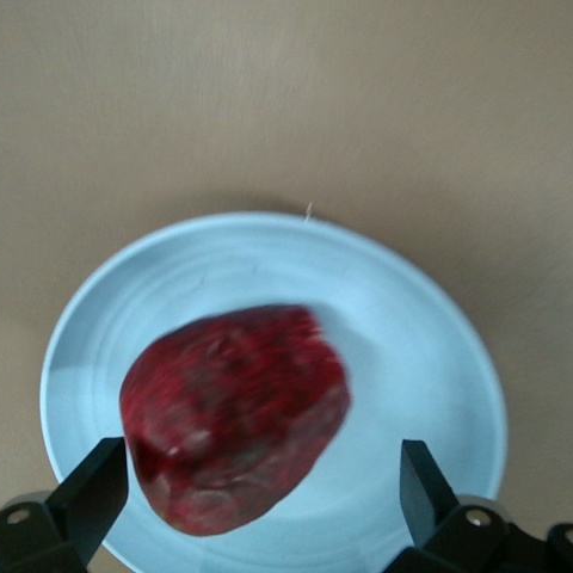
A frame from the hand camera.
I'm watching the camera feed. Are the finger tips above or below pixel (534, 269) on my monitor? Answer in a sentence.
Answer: The finger tips appear below pixel (534, 269) in the camera image.
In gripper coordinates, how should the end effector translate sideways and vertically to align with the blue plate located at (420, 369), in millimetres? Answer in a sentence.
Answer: To center the blue plate located at (420, 369) on the tool axis, the gripper moves 64 millimetres right and 26 millimetres up.
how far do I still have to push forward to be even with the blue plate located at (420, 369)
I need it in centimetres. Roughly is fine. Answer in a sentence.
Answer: The fingertips would draw level with the blue plate located at (420, 369) after a forward move of 3 centimetres.
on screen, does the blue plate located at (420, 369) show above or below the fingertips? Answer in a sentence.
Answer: The blue plate located at (420, 369) appears above the fingertips in the image.
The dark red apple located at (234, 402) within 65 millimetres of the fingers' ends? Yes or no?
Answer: yes
